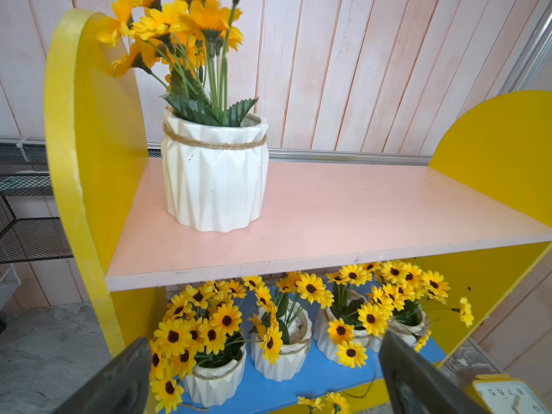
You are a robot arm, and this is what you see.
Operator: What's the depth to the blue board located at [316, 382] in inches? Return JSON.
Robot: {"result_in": 14.0}
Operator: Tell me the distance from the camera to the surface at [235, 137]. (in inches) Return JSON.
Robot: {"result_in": 6.3}
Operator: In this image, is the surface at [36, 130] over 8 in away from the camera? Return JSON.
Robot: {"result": true}
